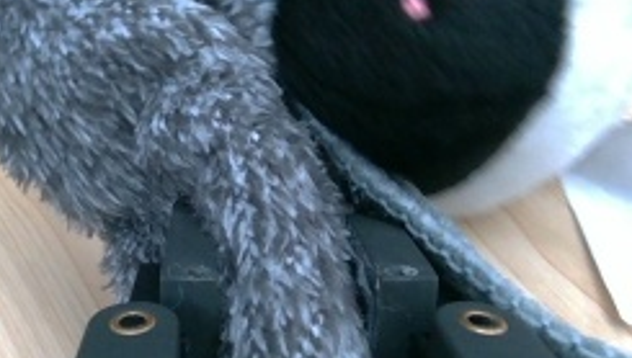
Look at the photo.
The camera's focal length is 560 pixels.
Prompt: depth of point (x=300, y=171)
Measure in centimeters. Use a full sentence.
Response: The distance from the camera to point (x=300, y=171) is 8.4 cm.

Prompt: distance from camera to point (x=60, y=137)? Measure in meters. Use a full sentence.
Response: Measured from the camera, point (x=60, y=137) is 0.095 m away.

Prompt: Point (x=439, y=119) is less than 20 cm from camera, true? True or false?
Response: True

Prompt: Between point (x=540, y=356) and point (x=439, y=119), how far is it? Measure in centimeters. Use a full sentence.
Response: The 3D distance between point (x=439, y=119) and point (x=540, y=356) comes to 5.8 cm.

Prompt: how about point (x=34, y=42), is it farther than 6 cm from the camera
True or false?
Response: True

